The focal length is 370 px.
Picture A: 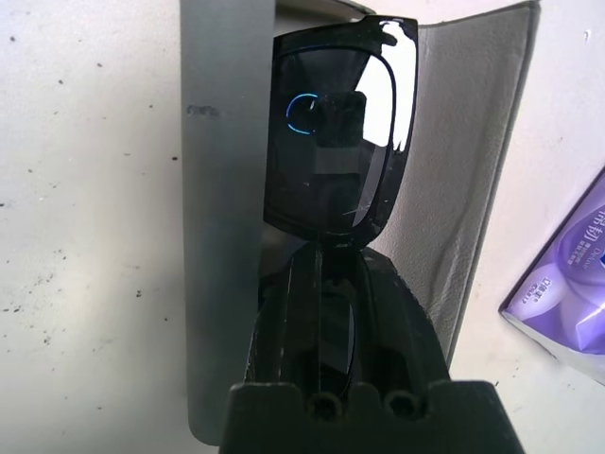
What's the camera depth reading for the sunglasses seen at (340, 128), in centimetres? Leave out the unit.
11
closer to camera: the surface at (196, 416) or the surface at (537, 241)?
surface at (196, 416)
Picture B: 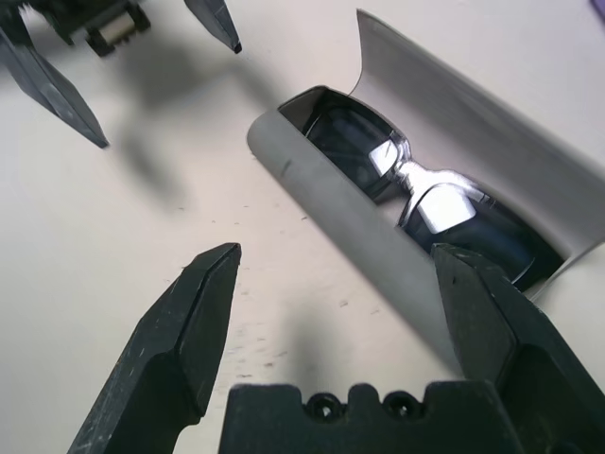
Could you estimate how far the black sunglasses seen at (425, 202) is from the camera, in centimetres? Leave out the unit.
17
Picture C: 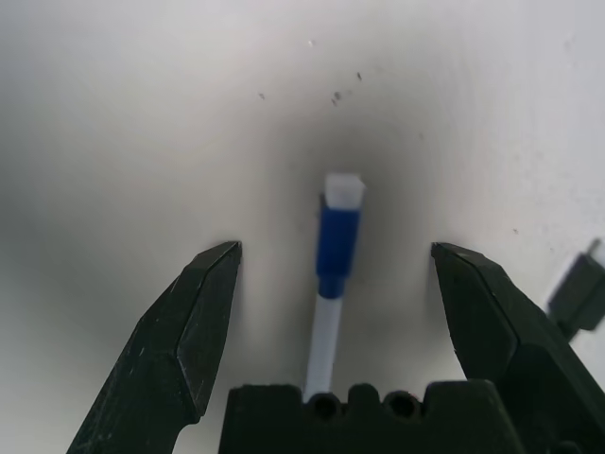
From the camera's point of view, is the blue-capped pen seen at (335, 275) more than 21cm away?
No
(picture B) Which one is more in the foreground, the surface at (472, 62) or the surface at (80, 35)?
surface at (80, 35)
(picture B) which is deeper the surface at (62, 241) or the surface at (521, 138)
surface at (62, 241)
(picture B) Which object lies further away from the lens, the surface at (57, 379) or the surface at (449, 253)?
surface at (57, 379)
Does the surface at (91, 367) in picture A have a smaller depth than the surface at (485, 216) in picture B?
Yes
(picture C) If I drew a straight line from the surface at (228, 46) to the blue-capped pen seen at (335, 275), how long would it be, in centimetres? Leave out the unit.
8
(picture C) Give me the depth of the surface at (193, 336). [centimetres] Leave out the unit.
8
